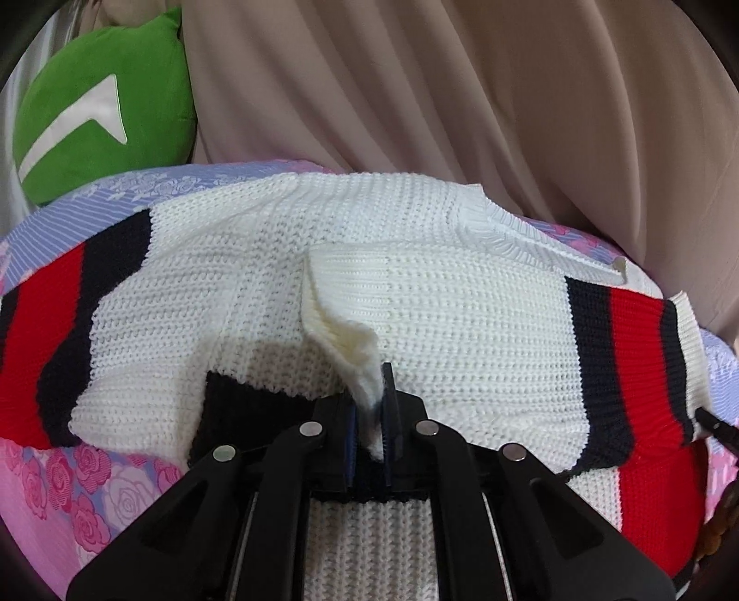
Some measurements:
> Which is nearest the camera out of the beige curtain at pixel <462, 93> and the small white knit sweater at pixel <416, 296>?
The small white knit sweater
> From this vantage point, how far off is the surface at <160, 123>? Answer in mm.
Approximately 214 mm
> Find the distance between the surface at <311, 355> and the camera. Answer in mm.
Approximately 117 mm
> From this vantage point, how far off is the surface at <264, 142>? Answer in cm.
Approximately 27 cm
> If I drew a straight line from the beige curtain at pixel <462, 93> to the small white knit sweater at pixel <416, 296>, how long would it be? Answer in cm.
Approximately 22 cm
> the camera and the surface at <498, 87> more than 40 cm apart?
Nope
